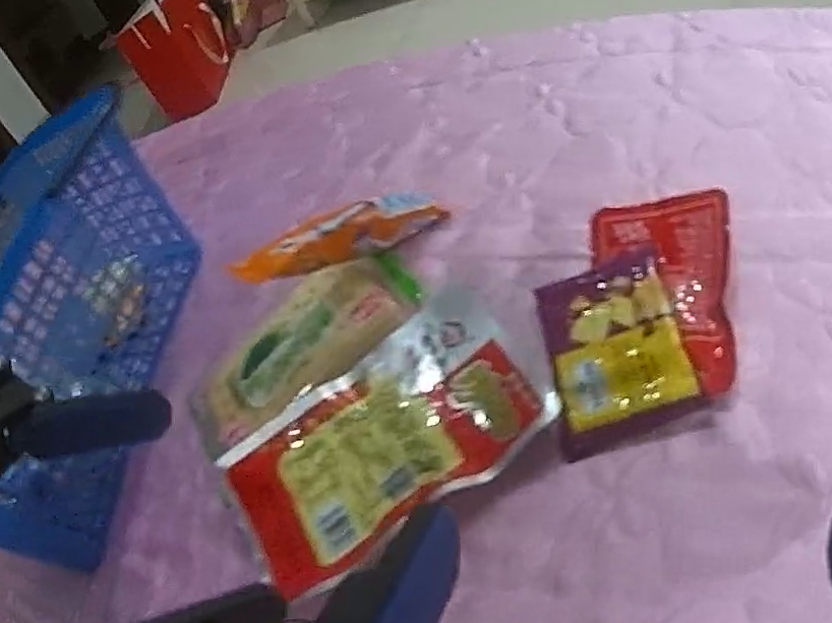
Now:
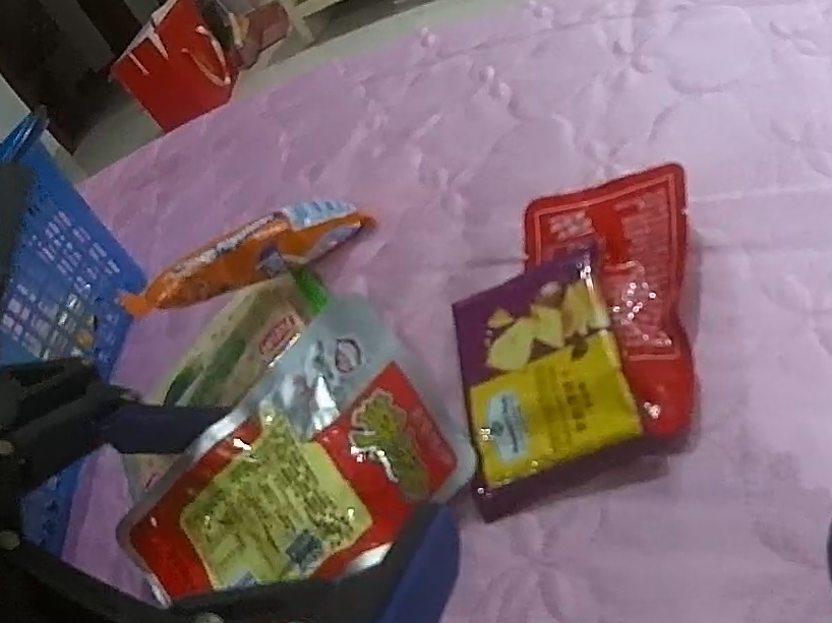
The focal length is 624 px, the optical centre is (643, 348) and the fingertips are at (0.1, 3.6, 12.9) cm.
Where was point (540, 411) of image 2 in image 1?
[617, 375]
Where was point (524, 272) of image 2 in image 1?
[594, 267]
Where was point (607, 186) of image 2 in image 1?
[663, 203]
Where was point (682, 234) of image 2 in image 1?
[725, 245]
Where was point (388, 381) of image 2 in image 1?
[487, 353]
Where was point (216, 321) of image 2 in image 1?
[297, 293]
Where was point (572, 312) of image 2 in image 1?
[641, 301]
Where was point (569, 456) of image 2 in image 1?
[640, 410]
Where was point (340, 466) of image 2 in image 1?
[438, 417]
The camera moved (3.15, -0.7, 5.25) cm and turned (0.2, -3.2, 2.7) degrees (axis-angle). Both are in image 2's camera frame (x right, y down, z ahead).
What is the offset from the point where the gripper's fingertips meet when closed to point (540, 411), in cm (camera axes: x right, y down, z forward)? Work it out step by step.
In image 1: (617, 375)
Lens distortion: small
Corrected for the turn = (617, 375) rotated by (-0.2, 3.2, -2.7) degrees = (653, 378)
Shift in x = 653 − 540 = 113 px
Pixels from centre = 653 − 643 = 10 px
Depth = (focal length × move right − pixels from centre × move ahead) ÷ shift = (624 × 3.15 − 10 × 5.25) ÷ 113 = (1965.6 − 52.5) ÷ 113 = 1913.1 ÷ 113 = 16.9 cm
Right of the camera = (x − centre x) × depth ÷ focal length = (540 − 643) × 16.9 ÷ 624 = -2.8 cm
Down from the camera = (y − centre y) × depth ÷ focal length = (411 − 348) × 16.9 ÷ 624 = 1.7 cm
From the fingertips = (right, down, depth) − fingertips = (-2.8, 1.7, 16.9) − (0.1, 3.6, 12.9) = (-2.9, -1.9, 4.0) cm
Between the fingers? no
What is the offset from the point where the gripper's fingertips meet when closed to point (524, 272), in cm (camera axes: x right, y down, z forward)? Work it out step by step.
In image 1: (594, 267)
Lens distortion: small
Corrected for the turn = (594, 267) rotated by (-0.2, 3.2, -2.7) degrees = (625, 271)
Shift in x = 625 − 524 = 101 px
Pixels from centre = 625 − 643 = -18 px
Depth = (focal length × move right − pixels from centre × move ahead) ÷ shift = (624 × 3.15 − (-18) × 5.25) ÷ 101 = (1965.6 − (-94.5)) ÷ 101 = 2060.1 ÷ 101 = 20.4 cm
Right of the camera = (x − centre x) × depth ÷ focal length = (524 − 643) × 20.4 ÷ 624 = -3.9 cm
Down from the camera = (y − centre y) × depth ÷ focal length = (272 − 348) × 20.4 ÷ 624 = -2.5 cm
From the fingertips = (right, down, depth) − fingertips = (-3.9, -2.5, 20.4) − (0.1, 3.6, 12.9) = (-4.0, -6.1, 7.5) cm
Between the fingers? no
